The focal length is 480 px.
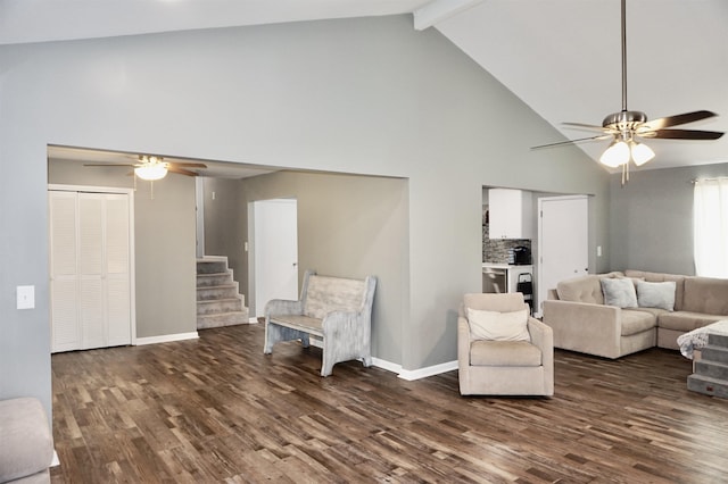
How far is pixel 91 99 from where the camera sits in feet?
9.55

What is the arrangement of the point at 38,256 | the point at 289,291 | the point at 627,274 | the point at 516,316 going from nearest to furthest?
the point at 38,256 < the point at 516,316 < the point at 627,274 < the point at 289,291

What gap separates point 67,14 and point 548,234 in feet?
22.8

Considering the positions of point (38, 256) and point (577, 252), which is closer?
point (38, 256)

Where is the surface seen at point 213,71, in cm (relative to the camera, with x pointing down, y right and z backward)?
(-121, -107, -338)

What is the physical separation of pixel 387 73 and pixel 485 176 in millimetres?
1634

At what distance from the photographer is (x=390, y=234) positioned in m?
4.85

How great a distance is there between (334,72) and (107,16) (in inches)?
78.7

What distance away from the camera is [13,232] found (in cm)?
270

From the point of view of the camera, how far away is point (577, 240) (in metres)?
7.26

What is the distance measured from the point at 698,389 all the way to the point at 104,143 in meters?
5.07

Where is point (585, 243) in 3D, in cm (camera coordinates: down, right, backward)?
(3, 331, -714)

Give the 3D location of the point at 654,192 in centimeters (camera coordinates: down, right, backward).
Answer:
(-70, 414, -679)

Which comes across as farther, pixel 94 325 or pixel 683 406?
pixel 94 325

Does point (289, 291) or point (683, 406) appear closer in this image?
point (683, 406)

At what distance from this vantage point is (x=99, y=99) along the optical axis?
9.64 ft

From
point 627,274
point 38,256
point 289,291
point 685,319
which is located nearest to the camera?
point 38,256

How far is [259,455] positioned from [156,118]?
2.30 meters

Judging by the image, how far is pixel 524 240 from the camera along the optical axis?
790cm

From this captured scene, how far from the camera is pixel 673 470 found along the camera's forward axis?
2818 mm

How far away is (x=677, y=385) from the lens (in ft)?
14.4

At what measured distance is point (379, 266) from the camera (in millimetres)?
5047

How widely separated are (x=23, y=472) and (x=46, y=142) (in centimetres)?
176
